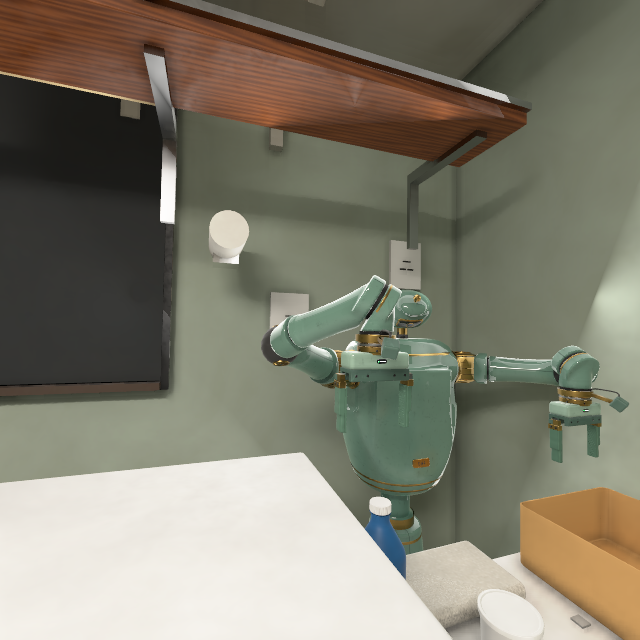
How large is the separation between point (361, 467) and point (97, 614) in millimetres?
812

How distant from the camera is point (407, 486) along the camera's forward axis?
1.012 m

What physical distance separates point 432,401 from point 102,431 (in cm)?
113.2

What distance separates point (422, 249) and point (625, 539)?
4.018 feet

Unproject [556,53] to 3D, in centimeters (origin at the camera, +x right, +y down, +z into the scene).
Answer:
(85.7, -96.5, 122.8)

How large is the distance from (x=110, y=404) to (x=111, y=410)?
0.022 meters

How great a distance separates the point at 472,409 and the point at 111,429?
1486 millimetres

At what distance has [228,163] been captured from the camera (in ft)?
4.437

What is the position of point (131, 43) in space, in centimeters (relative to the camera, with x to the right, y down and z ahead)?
(-40.8, -59.9, 73.4)

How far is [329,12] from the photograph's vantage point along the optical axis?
1.346m

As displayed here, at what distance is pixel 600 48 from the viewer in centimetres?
108.9

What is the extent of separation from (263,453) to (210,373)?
0.388 m

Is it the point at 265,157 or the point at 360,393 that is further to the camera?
the point at 265,157

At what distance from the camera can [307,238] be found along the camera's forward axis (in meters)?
1.450

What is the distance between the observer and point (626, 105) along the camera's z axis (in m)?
1.016

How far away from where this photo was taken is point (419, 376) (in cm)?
106.0

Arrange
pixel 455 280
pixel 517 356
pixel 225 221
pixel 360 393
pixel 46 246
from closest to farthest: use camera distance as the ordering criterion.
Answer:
pixel 225 221 < pixel 360 393 < pixel 46 246 < pixel 517 356 < pixel 455 280

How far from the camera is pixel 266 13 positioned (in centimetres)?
135.4

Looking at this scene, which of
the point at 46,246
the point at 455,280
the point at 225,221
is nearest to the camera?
the point at 225,221

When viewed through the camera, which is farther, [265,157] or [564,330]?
[265,157]

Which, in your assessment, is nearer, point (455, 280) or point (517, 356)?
point (517, 356)

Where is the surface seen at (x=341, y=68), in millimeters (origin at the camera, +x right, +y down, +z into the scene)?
(51, -598, 806)

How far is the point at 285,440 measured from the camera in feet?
4.575
